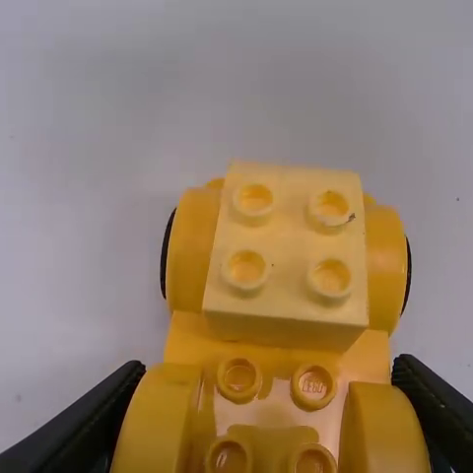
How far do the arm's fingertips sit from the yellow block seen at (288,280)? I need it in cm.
3.3
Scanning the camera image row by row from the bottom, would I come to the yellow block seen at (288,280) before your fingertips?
no
